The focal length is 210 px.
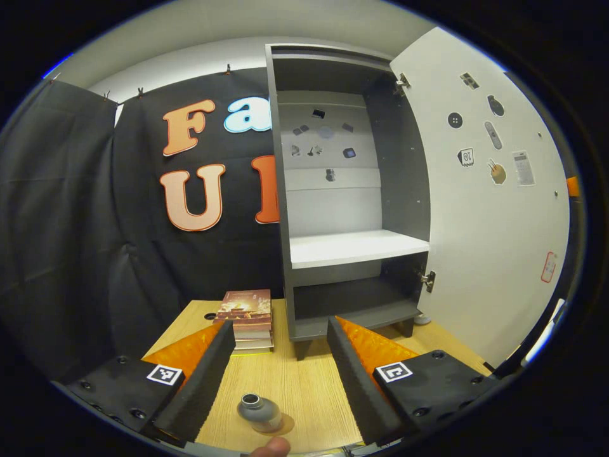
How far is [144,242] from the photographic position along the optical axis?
75.6 centimetres

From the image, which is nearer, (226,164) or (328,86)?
(328,86)

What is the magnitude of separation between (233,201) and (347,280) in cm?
56.7

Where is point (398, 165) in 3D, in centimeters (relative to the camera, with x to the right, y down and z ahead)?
(28.9, -21.3, 54.0)

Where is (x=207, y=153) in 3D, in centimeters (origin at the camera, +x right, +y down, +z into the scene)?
(-41.9, -38.1, 76.6)

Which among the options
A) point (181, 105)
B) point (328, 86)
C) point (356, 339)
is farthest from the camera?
point (181, 105)

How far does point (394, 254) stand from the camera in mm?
408

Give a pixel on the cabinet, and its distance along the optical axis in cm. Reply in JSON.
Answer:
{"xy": [346, 190], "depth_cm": 67.5}

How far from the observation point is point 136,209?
723mm

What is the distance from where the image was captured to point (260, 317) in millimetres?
520

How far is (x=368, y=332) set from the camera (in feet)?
0.375

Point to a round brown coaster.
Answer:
[285, 426]

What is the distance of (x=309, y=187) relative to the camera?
2.161 feet

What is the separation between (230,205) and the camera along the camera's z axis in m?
0.798

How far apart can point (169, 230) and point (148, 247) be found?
16.7 centimetres

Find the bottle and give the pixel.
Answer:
(259, 411)

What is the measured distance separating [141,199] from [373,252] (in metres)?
1.010

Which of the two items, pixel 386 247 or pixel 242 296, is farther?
pixel 242 296

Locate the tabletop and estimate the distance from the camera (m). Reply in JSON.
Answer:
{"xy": [291, 381], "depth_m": 0.369}

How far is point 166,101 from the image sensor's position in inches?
27.29

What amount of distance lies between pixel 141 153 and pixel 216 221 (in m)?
0.594
